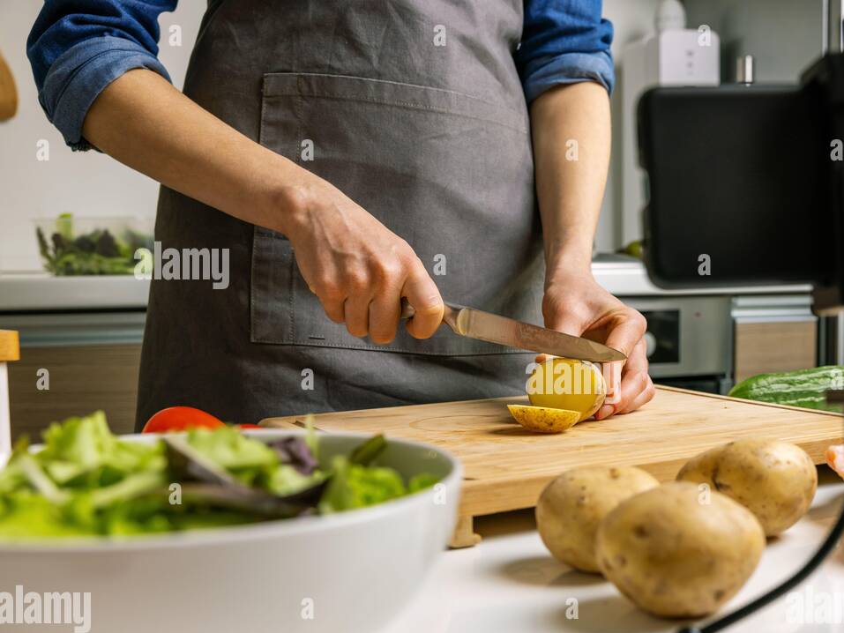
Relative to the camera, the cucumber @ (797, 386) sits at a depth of 1.28 meters.
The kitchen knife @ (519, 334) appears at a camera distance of 0.97 meters.
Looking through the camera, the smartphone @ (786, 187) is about 0.60 meters away.
